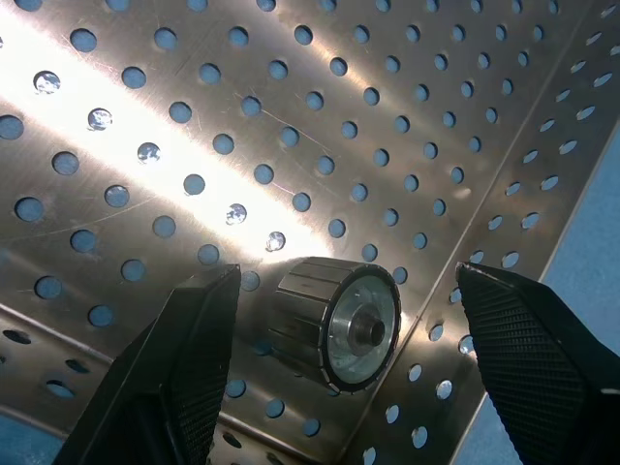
Depth estimate for the point at 82,370, please. A rough figure will do. Tell me briefly. Somewhere near 10 centimetres.
Looking at this photo, what's the depth of the point at 355,366? A rough figure will do. Answer in a sentence. Its depth is about 11 centimetres.
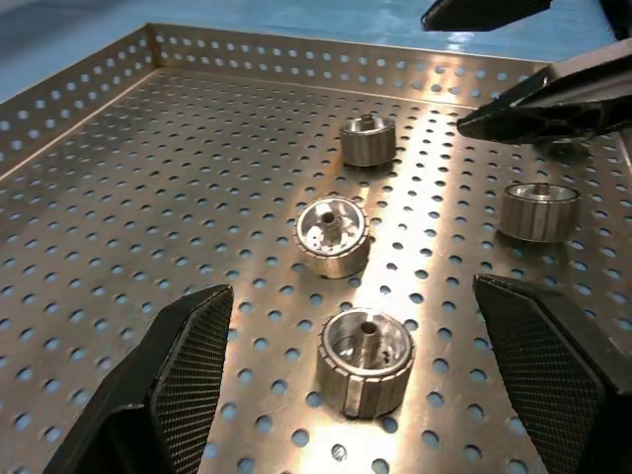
Depth estimate for the point at 611,96, please. A rough figure will do. Tell me briefly. Somewhere near 11 centimetres.
Looking at this photo, what's the depth of the point at 69,292? A rough figure will do. Answer in a sentence. Its depth is about 19 centimetres.
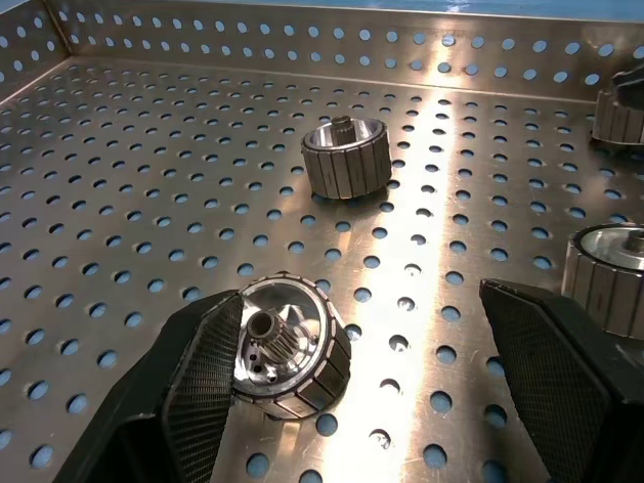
Depth estimate for the point at 123,255, please. A rough figure will do. Tell me briefly. Somewhere near 17 centimetres.
Looking at this photo, what's the depth of the point at 626,374? A rough figure will do. Answer in a sentence. Its depth is about 6 centimetres.
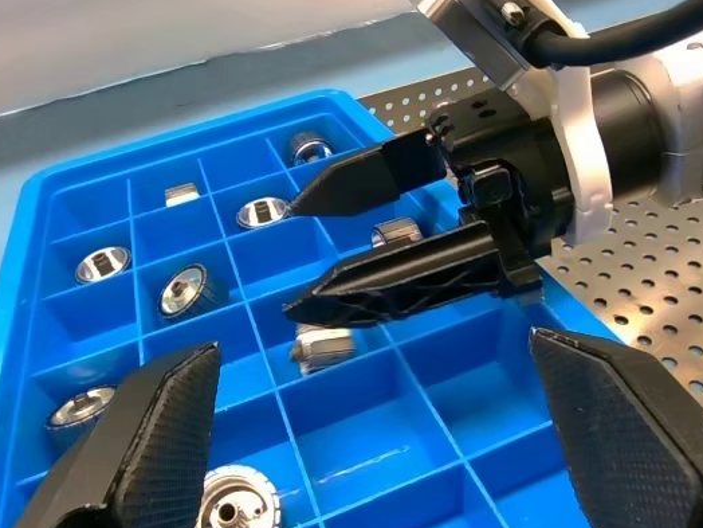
Depth estimate for the roller @ 321,347, please. A rough figure will do. Tell me briefly. Somewhere near 23 centimetres.
Looking at this photo, what's the depth of the point at 184,284? A rough figure will do. Answer in a sentence. Its depth is about 27 centimetres.
